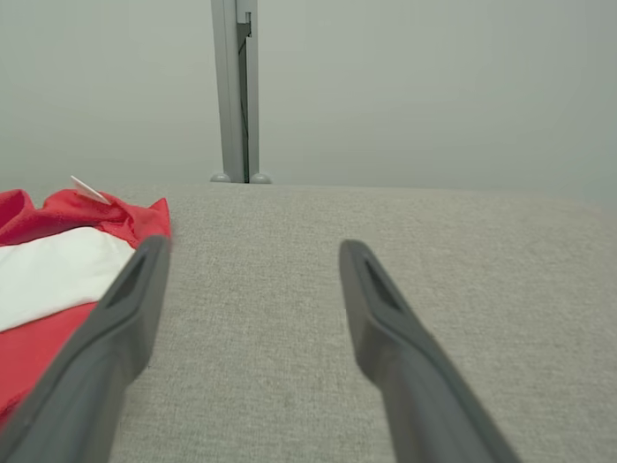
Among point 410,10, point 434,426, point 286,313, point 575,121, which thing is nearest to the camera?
point 434,426

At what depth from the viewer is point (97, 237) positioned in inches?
9.71

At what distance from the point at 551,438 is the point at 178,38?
2.117 feet

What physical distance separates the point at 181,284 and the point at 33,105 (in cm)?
60.8

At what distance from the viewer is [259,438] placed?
197 millimetres

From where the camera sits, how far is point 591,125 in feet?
2.234

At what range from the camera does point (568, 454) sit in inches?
8.12

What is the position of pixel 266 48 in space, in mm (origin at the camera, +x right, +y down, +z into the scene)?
(-64, -274, 634)

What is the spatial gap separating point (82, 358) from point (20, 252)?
210 millimetres

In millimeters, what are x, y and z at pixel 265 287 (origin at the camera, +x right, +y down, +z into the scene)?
(-29, 37, 285)

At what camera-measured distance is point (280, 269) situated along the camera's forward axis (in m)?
0.303

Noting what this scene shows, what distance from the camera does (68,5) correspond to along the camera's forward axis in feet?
1.971

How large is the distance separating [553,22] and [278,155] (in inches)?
16.89

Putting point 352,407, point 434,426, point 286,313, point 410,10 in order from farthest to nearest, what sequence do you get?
point 410,10, point 286,313, point 352,407, point 434,426

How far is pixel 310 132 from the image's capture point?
70.1 centimetres

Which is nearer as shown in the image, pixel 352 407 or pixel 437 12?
pixel 352 407

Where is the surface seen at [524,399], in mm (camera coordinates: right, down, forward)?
(109, 85, 230)

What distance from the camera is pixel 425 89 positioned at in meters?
0.660

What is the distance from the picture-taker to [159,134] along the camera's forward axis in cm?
70.3

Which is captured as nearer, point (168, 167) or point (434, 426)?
point (434, 426)

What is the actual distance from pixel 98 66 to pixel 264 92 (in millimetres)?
269

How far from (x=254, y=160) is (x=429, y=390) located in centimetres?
68.4

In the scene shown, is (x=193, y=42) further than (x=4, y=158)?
No
